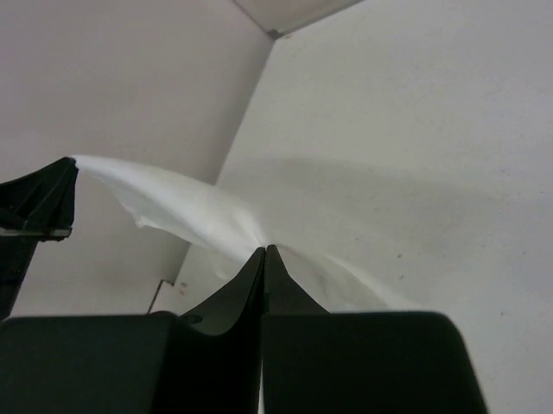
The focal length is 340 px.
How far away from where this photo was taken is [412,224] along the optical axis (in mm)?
423

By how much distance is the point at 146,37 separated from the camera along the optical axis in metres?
0.766

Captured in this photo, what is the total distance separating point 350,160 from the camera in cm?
54.0

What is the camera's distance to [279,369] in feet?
0.101

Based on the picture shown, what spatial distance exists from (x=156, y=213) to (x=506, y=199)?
35.1 cm

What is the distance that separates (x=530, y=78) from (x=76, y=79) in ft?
2.536

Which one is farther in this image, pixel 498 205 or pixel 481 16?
pixel 481 16

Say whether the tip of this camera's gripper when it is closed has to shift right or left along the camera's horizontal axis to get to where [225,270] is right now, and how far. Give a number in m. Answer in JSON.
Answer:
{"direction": "left", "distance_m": 0.097}

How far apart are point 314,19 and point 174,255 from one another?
2.206ft

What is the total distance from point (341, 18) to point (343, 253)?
513 millimetres

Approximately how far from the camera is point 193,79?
849 millimetres

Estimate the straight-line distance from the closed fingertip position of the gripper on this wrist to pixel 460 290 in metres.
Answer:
0.294

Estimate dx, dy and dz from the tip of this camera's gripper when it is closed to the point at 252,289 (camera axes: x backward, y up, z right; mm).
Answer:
(51, -4, -2)

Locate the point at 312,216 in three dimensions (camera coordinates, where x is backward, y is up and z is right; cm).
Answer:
(-55.7, -1.0, 5.6)

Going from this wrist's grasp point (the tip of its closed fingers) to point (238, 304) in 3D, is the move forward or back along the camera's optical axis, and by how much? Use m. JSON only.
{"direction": "back", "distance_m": 0.064}

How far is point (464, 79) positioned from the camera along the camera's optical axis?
444 millimetres

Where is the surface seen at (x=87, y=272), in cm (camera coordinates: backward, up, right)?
(-74.2, -13.9, -41.9)

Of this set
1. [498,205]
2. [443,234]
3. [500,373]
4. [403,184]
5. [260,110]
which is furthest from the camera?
[260,110]

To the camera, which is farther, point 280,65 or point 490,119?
point 280,65

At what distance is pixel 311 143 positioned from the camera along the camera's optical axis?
62.7 centimetres

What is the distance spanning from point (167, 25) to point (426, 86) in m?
0.621

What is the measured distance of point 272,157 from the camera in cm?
70.3

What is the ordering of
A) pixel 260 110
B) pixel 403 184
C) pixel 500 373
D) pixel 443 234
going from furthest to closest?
pixel 260 110
pixel 403 184
pixel 443 234
pixel 500 373

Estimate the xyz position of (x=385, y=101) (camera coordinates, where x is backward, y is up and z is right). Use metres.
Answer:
(-0.532, 0.171, 0.169)

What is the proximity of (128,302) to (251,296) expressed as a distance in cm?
81.7

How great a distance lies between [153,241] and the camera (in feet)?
2.719

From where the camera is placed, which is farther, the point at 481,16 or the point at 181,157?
the point at 181,157
